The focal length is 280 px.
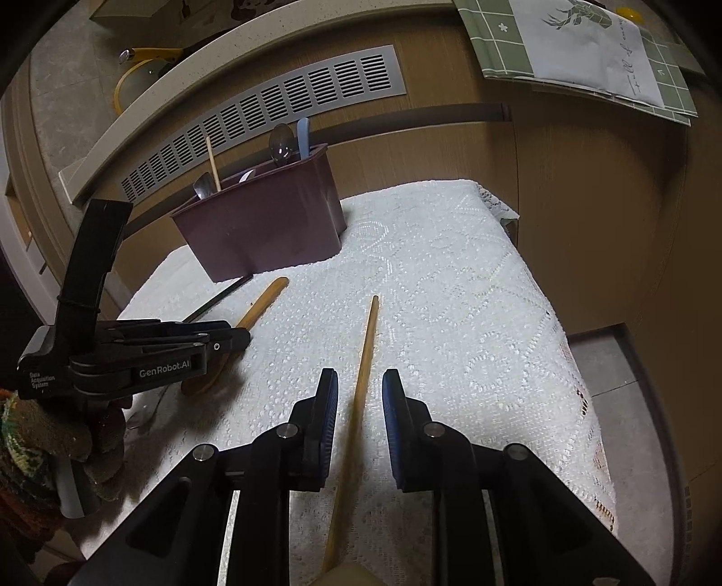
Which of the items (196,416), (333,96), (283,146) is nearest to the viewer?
(196,416)

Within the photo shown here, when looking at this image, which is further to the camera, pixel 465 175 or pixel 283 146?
pixel 465 175

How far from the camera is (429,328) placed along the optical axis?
0.177 m

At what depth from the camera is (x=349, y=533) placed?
0.096 metres

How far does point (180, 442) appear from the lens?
6.01 inches

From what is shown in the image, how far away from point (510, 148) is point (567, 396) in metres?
0.371

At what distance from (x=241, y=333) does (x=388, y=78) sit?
363 millimetres

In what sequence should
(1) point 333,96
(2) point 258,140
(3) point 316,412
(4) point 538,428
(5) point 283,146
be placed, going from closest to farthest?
(3) point 316,412 → (4) point 538,428 → (5) point 283,146 → (1) point 333,96 → (2) point 258,140

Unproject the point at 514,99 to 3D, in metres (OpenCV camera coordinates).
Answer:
(0.222, -0.297, 0.268)

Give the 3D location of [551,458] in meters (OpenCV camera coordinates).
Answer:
(0.091, 0.072, 0.093)

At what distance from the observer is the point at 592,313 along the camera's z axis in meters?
0.506

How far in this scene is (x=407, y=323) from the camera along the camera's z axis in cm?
18.5

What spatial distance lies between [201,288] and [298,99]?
0.964ft

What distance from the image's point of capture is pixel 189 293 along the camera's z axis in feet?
1.048

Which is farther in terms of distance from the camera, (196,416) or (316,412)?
(196,416)

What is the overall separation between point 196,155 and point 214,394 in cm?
40.5

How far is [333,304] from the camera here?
0.223m

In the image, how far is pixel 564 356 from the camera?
0.130 meters

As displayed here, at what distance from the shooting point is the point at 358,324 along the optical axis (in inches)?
7.80

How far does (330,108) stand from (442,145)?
167mm

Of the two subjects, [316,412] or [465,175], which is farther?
[465,175]

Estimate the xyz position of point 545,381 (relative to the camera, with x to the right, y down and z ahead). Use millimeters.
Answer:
(102, 41, 123)

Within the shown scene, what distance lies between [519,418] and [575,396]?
1.42 inches
